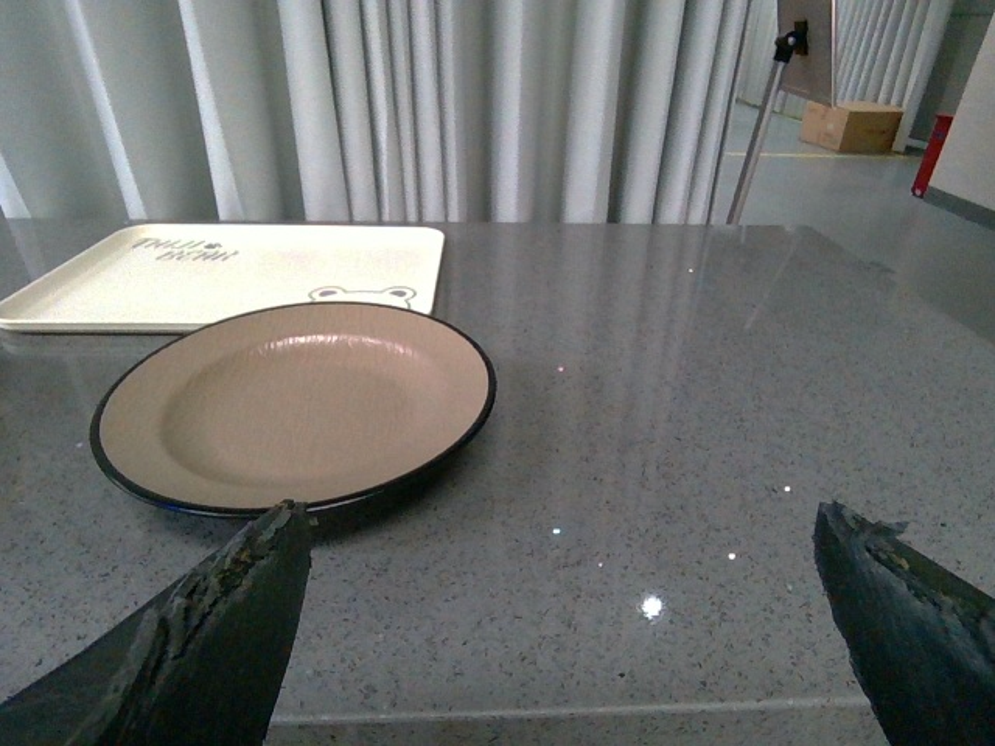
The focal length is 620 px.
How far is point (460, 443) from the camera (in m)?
0.318
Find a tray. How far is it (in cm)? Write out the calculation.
Pixel: (153, 278)
Edges: (42, 278), (436, 278)
Span in the image = 436 - 42 = 394 px
Physical span ≈ 38.4 cm
Depth = focal length × physical span / span in the image = 620 × 38.4 / 394 = 60.4 cm
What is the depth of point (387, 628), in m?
0.276
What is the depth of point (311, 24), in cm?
68.3
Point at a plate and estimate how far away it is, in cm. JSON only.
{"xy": [322, 404], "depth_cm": 40.5}
